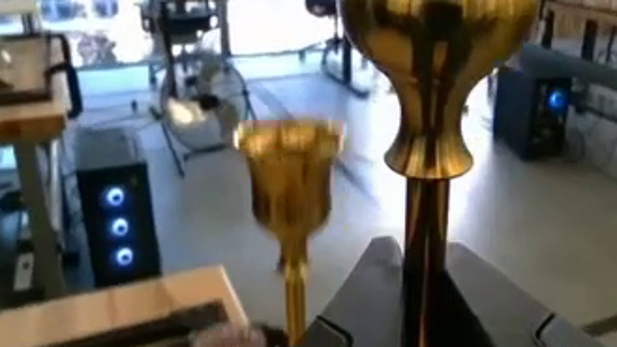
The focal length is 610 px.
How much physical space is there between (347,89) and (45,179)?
3.314m

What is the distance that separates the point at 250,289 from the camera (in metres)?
2.335

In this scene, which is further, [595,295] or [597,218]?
[597,218]

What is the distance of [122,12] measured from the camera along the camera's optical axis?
4484 mm

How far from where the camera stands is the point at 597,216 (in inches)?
106.87

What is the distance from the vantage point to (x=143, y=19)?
4420 mm

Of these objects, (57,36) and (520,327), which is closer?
(520,327)

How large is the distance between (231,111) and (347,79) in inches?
63.92

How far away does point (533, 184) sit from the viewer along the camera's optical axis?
3.071 metres

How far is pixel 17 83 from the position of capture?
176.9cm

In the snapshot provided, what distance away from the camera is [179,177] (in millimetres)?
3336

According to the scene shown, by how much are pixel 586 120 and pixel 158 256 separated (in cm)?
253.9

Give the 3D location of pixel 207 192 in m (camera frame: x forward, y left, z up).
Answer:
(3.154, 0.500, -0.093)

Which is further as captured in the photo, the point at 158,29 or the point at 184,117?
the point at 158,29

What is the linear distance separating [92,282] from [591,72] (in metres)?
2.655

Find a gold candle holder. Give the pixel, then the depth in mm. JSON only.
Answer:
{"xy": [434, 44], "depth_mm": 77}

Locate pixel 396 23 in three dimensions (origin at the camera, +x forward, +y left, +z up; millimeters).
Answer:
(78, -11, 19)

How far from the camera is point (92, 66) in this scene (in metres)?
4.526
